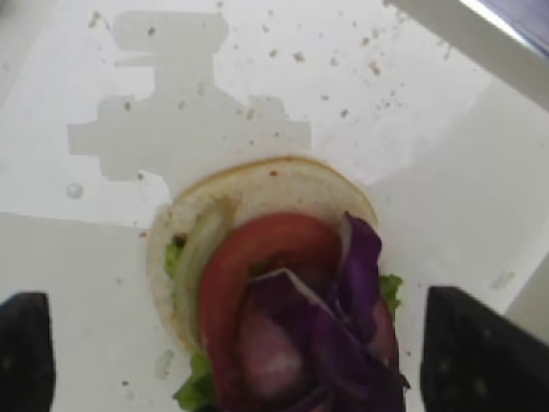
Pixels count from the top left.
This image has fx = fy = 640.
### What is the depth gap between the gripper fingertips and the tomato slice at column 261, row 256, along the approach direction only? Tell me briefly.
91 mm from the fingertips.

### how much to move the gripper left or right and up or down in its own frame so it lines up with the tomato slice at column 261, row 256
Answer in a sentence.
It's 9 mm right and 31 mm down in the gripper's frame.

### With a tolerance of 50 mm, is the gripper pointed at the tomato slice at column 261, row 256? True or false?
True.

